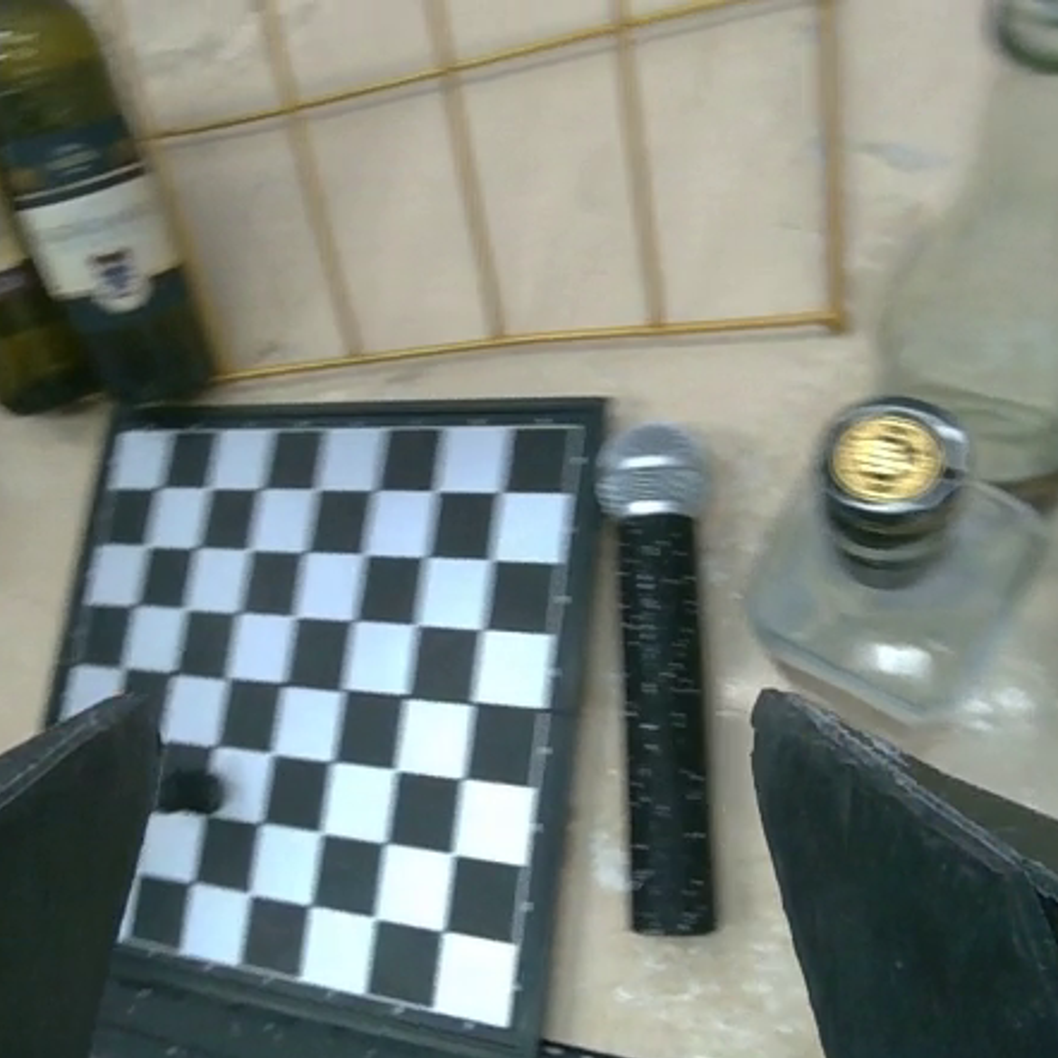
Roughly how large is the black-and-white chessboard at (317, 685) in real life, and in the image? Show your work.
Real size ≈ 31.2 cm
Edge pixels: (281, 1004), (349, 404)
Size in pixels = √((349 - 281)² + (1004 - 404)²) = 604 px
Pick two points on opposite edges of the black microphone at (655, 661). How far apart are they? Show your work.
Real size ≈ 22.6 cm
Edge pixels: (651, 424), (660, 934)
Size in pixels = √((660 - 651)² + (934 - 424)²) = 510 px
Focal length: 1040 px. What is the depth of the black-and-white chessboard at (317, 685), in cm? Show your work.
Depth = focal length × real size / size in pixels = 1040 × 31.2 / 604 = 53.7 cm
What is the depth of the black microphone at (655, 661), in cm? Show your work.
Depth = focal length × real size / size in pixels = 1040 × 22.6 / 510 = 46.1 cm
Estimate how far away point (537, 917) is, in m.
0.47
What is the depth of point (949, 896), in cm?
9.4
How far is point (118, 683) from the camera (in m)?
0.59
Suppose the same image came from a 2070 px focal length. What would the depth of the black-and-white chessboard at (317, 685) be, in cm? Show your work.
Depth = focal length × real size / size in pixels = 2070 × 31.2 / 604 = 106.9 cm
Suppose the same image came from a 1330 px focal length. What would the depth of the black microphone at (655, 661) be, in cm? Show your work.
Depth = focal length × real size / size in pixels = 1330 × 22.6 / 510 = 58.9 cm
